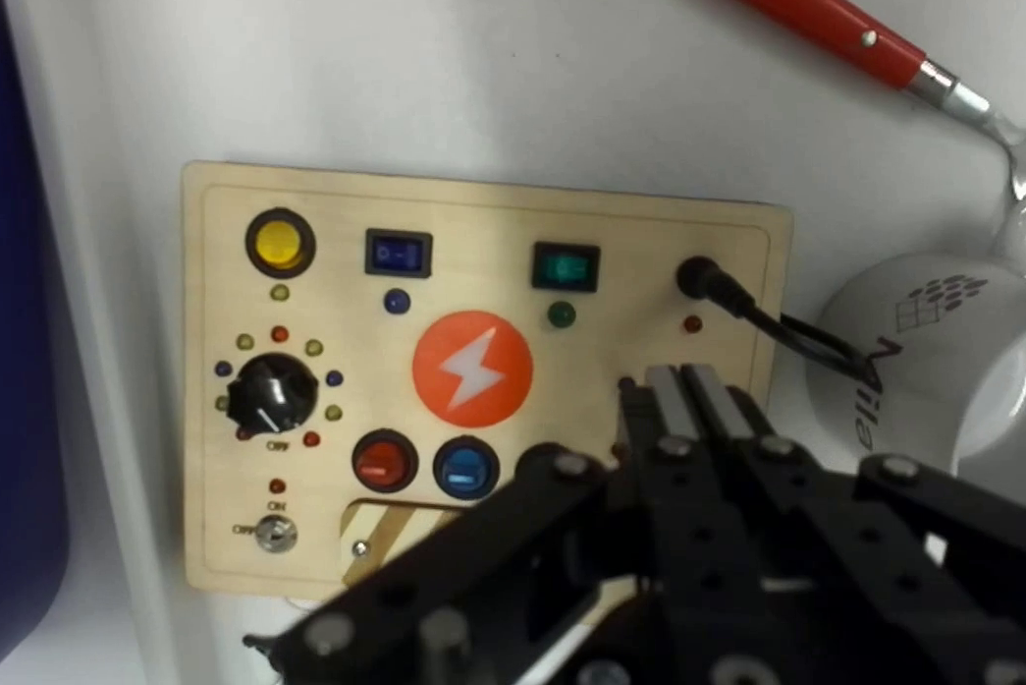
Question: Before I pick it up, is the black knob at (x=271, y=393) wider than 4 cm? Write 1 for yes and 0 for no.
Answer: 0

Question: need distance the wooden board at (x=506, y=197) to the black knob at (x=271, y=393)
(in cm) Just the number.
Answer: 9.7

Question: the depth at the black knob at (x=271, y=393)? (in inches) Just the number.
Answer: 9.0

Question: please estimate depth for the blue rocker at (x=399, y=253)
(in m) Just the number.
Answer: 0.229

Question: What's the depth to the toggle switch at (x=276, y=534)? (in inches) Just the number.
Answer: 9.8

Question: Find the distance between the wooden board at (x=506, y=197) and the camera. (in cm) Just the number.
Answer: 22.5

